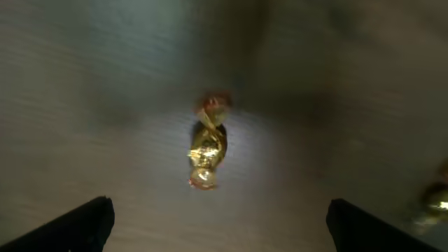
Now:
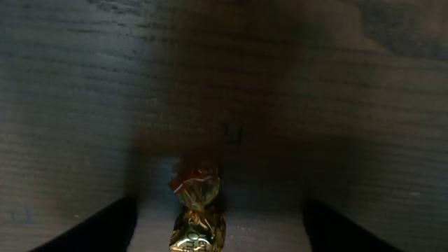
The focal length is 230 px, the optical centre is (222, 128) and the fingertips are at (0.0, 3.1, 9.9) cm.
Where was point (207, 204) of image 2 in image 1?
[217, 125]
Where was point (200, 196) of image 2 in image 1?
[215, 119]
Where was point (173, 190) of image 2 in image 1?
[195, 114]
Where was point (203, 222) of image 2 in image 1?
[214, 136]
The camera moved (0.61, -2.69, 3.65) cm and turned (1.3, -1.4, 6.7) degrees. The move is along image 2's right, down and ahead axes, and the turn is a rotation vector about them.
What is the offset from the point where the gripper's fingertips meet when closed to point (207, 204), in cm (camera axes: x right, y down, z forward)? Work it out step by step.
Same point in image 1: (217, 125)
Lens distortion: small
Without the rotation = (217, 125) rotated by (-1.3, 1.4, -6.7) degrees = (223, 130)
Parallax in y = 130 − 204 = -74 px
Pixels from centre = 130 − 128 = 2 px
Depth = (focal length × move down − pixels from centre × move ahead) ÷ parallax = (230 × (-2.69) − 2 × 3.65) ÷ (-74) = (-618.7 − 7.3) ÷ (-74) = -626 ÷ (-74) = 8.5 cm
Right of the camera = (x − centre x) × depth ÷ focal length = (207 − 222) × 8.5 ÷ 230 = -0.6 cm
Down from the camera = (y − centre y) × depth ÷ focal length = (204 − 128) × 8.5 ÷ 230 = 2.8 cm
From the fingertips = (right, down, depth) − fingertips = (-0.6, 2.8, 8.5) − (0.0, 3.1, 9.9) = (-0.6, -0.3, -1.4) cm
Is that point where the fingertips would close? yes
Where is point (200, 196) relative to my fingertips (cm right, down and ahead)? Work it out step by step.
Same point in image 1: (215, 119)
Lens distortion: small
Without the rotation = (215, 119) rotated by (-1.3, 1.4, -6.7) degrees = (220, 125)
Parallax in y = 125 − 196 = -71 px
Pixels from centre = 125 − 128 = -3 px
Depth = (focal length × move down − pixels from centre × move ahead) ÷ parallax = (230 × (-2.69) − (-3) × 3.65) ÷ (-71) = (-618.7 − (-10.95)) ÷ (-71) = -607.75 ÷ (-71) = 8.6 cm
Right of the camera = (x − centre x) × depth ÷ focal length = (200 − 222) × 8.6 ÷ 230 = -0.8 cm
Down from the camera = (y − centre y) × depth ÷ focal length = (196 − 128) × 8.6 ÷ 230 = 2.5 cm
From the fingertips = (right, down, depth) − fingertips = (-0.8, 2.5, 8.6) − (0.0, 3.1, 9.9) = (-0.8, -0.6, -1.3) cm
Is that point where the fingertips would close? maybe
